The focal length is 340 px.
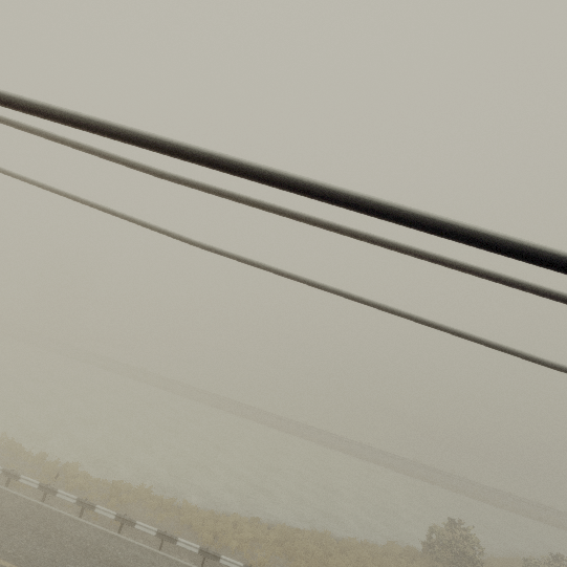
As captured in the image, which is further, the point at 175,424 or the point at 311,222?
the point at 175,424

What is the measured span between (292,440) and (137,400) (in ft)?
62.7

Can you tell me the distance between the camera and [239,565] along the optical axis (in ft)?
44.1

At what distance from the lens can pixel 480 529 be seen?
29218mm

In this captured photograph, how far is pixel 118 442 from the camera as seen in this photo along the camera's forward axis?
25.1 meters

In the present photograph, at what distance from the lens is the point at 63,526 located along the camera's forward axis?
13556 millimetres

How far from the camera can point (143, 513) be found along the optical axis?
54.0 ft

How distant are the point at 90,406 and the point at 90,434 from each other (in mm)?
7263

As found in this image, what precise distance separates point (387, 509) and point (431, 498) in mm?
9488

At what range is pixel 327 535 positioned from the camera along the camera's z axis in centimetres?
1953

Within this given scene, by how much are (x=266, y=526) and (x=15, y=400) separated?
76.8 feet

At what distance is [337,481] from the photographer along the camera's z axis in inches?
1213

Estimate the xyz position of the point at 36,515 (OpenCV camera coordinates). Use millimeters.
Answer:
(-10712, 10040, 13728)

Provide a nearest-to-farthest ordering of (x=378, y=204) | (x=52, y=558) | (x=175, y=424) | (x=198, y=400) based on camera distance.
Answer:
(x=378, y=204) < (x=52, y=558) < (x=175, y=424) < (x=198, y=400)

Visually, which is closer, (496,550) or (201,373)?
(496,550)

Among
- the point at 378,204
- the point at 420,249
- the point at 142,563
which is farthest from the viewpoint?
the point at 142,563

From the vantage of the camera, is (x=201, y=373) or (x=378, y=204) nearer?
(x=378, y=204)
